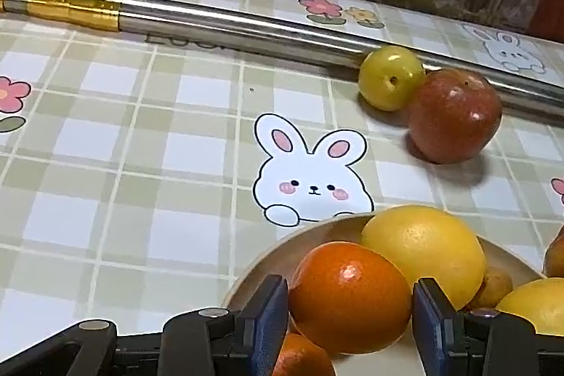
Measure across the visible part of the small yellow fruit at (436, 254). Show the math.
Physical span ≈ 5.7 cm
Edge pixels: (387, 210), (476, 290)
Span in the image = √((476 - 387)² + (290 - 210)²) = 120 px
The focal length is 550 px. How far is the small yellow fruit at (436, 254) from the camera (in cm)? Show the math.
Depth = focal length · physical span / span in the image = 550 · 5.7 / 120 = 26.1 cm
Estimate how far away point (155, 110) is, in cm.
33.1
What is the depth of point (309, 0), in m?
0.512
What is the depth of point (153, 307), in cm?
23.4
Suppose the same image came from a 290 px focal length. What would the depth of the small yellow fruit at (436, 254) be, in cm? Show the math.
Depth = focal length · physical span / span in the image = 290 · 5.7 / 120 = 13.8 cm
